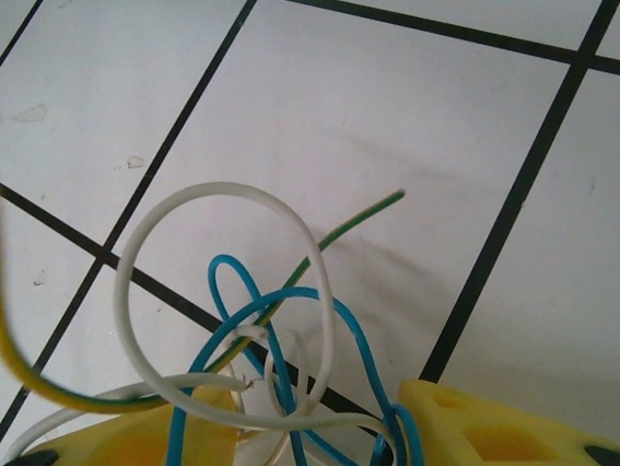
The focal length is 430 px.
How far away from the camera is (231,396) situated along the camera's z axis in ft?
0.290

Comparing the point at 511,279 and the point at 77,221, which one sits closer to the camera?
the point at 511,279

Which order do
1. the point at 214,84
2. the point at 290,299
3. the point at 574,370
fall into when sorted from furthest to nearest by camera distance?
the point at 214,84, the point at 290,299, the point at 574,370

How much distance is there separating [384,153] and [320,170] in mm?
17

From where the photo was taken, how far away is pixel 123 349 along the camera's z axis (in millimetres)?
121

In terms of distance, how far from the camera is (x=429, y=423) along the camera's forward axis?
0.073m

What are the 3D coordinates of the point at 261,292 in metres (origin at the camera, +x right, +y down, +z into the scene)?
(-0.013, 0.016, 0.113)

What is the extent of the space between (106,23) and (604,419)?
0.195 meters

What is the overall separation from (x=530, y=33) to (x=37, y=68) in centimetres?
17.3

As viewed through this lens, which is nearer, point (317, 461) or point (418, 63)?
point (317, 461)

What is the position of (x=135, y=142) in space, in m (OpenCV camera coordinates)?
(-0.057, -0.030, 0.142)

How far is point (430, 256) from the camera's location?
0.337 ft

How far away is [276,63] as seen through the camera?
133 millimetres

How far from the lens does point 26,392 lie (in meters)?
0.126

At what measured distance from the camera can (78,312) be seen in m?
0.129

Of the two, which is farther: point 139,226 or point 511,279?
point 139,226

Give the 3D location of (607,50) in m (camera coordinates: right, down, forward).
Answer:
(0.071, -0.044, 0.104)

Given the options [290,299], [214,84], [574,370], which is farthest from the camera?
[214,84]

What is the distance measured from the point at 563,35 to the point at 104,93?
14.3cm

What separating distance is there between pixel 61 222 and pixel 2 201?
3.1cm

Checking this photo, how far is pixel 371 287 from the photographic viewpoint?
0.105 m

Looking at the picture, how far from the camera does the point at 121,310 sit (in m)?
0.121

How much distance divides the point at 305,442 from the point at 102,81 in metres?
0.138
